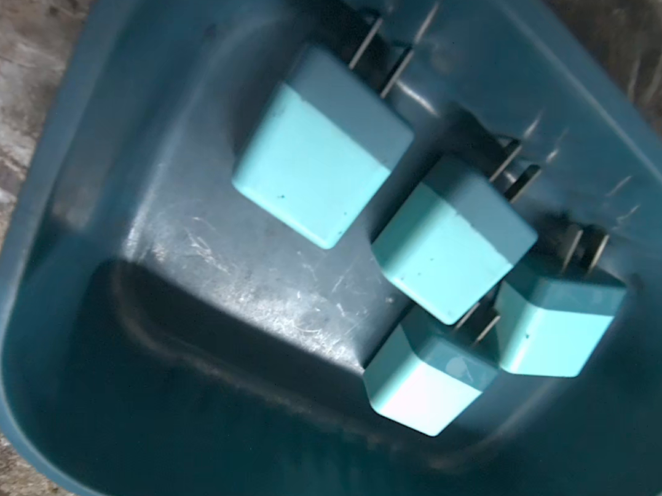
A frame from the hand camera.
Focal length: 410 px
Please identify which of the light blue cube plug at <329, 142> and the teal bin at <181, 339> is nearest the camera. light blue cube plug
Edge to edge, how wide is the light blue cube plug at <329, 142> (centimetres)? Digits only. 4.0
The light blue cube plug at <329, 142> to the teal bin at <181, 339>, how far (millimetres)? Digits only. 101
